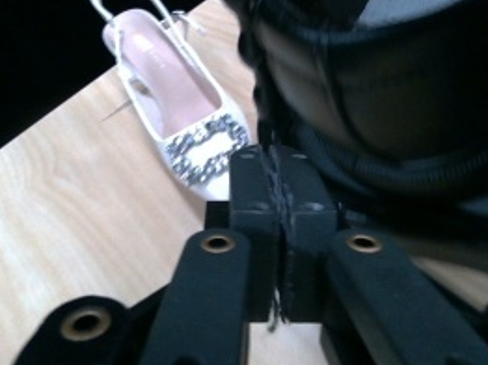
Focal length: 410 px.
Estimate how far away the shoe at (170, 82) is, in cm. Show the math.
Physical size: about 6.7 cm
Edges: (134, 103), (202, 65)
Apparent size = sqrt((202 - 134)^2 + (103 - 65)^2) = 78 px
Depth = focal length * physical size / apparent size = 410 * 6.7 / 78 = 35.2 cm
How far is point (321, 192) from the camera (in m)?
0.086
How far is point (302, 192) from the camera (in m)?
0.086
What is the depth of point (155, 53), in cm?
35.9
